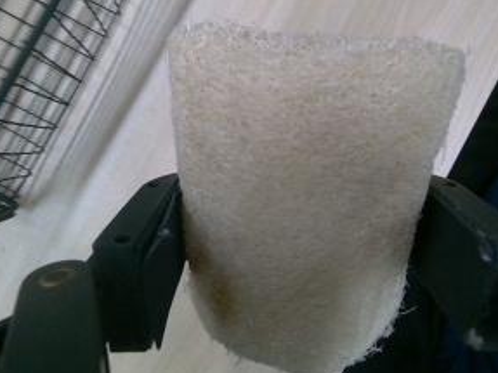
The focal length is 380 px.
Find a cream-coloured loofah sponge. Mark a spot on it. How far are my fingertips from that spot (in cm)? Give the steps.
Where the fingertips would meet: pixel (294, 200), depth ≈ 11.4 cm
Cream-coloured loofah sponge: pixel (311, 113), depth ≈ 6.2 cm
Forward = object depth - fingertip depth = 6.2 - 11.4 = -5.2 cm
Right of the fingertips ≈ -0.1 cm
Down from the fingertips ≈ -1.8 cm
Straight-line distance = √(forward² + right² + down²) = √((-5.2)² + (-0.1)² + (-1.8)²) = 5.5 cm
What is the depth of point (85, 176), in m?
0.198
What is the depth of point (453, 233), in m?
0.078
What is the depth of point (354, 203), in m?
0.071
